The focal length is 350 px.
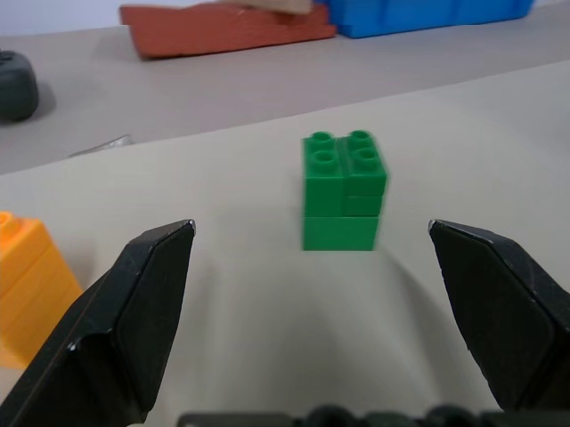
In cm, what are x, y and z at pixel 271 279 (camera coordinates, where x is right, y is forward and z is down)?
(-0.5, 13.3, 2.5)

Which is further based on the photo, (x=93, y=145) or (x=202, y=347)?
(x=93, y=145)

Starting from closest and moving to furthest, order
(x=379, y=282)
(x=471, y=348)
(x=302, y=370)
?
(x=471, y=348), (x=302, y=370), (x=379, y=282)

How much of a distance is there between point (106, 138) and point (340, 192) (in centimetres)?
18.1

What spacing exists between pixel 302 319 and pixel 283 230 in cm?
4.6

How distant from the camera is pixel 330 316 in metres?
0.120

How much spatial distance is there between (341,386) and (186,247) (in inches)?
2.34

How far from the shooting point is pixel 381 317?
119 mm

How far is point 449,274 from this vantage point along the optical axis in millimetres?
94

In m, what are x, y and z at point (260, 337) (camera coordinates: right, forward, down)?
(-0.008, 0.114, 0.040)

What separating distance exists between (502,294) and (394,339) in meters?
0.049

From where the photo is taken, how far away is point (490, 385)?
7.5 cm

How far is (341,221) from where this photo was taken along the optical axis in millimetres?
137

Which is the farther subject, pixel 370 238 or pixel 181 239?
pixel 370 238

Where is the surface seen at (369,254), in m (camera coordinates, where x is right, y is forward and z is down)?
(0.034, 0.142, 0.016)

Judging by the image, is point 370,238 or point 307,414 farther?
point 370,238

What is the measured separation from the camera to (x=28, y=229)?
0.338ft

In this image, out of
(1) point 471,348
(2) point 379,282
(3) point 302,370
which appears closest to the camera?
(1) point 471,348

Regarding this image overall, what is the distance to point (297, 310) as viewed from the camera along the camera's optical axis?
122 millimetres

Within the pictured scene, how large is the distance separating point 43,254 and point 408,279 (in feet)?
0.406

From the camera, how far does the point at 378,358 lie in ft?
0.352

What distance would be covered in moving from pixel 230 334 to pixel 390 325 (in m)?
0.053

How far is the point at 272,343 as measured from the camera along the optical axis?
4.41 inches
